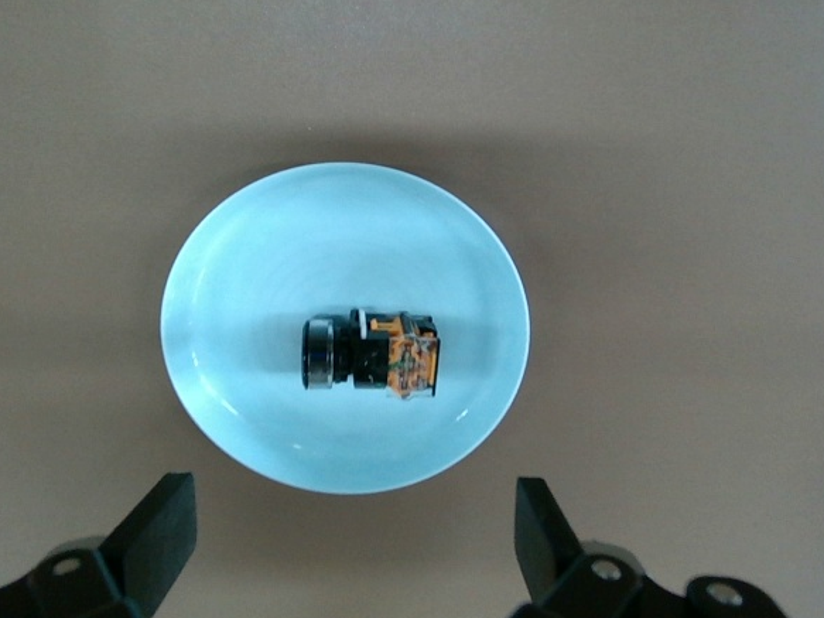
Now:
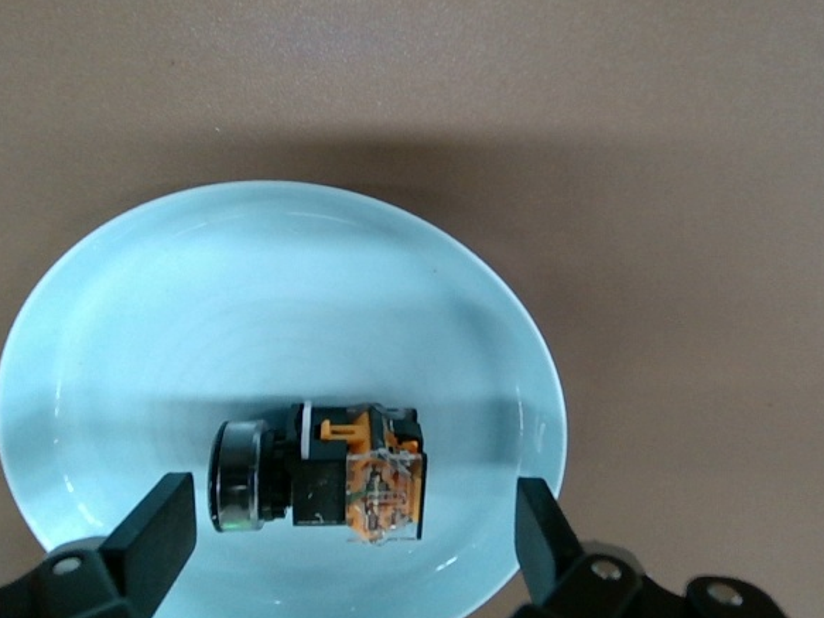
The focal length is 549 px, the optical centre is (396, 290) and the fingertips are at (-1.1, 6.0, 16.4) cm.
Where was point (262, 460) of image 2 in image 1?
[334, 343]
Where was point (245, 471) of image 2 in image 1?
[324, 349]
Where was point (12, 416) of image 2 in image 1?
[168, 317]
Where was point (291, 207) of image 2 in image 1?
[355, 179]
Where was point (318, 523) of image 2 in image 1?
[369, 385]
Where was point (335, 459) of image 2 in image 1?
[382, 339]
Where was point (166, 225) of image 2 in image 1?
[272, 191]
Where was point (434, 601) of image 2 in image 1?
[443, 445]
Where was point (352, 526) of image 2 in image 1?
[391, 386]
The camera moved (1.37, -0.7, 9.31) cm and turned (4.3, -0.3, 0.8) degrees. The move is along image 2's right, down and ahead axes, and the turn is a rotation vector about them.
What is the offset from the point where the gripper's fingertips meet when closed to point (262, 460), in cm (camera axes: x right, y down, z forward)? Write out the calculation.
Match in image 1: (334, 343)
Lens distortion: small
Corrected for the turn = (334, 343) rotated by (-4.3, 0.3, -0.8) degrees = (337, 386)
Parallax in x = 337 - 262 = 75 px
Pixels from centre = 337 - 396 = -59 px
Depth = (focal length · move right - pixels from centre · move ahead) / parallax = (549 · 1.37 - (-59) · 9.31) / 75 = (752.13 - (-549.29)) / 75 = 1301.42 / 75 = 17.4 cm
Right of the camera = (x - centre x) · depth / focal length = (262 - 396) · 17.4 / 549 = -4.2 cm
Down from the camera = (y - centre y) · depth / focal length = (460 - 290) · 17.4 / 549 = 5.4 cm
From the fingertips = (right, down, depth) - fingertips = (-4.2, 5.4, 17.4) - (-1.1, 6.0, 16.4) = (-3.1, -0.6, 1.0) cm
Between the fingers? maybe
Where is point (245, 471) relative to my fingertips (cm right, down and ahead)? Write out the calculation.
Match in image 1: (324, 349)
Lens distortion: small
Corrected for the turn = (324, 349) rotated by (-4.3, 0.3, -0.8) degrees = (327, 392)
Parallax in x = 327 - 245 = 82 px
Pixels from centre = 327 - 396 = -69 px
Depth = (focal length · move right - pixels from centre · move ahead) / parallax = (549 · 1.37 - (-69) · 9.31) / 82 = (752.13 - (-642.39)) / 82 = 1394.52 / 82 = 17.0 cm
Right of the camera = (x - centre x) · depth / focal length = (245 - 396) · 17.0 / 549 = -4.7 cm
Down from the camera = (y - centre y) · depth / focal length = (471 - 290) · 17.0 / 549 = 5.6 cm
From the fingertips = (right, down, depth) - fingertips = (-4.7, 5.6, 17.0) - (-1.1, 6.0, 16.4) = (-3.6, -0.4, 0.6) cm
Between the fingers? maybe
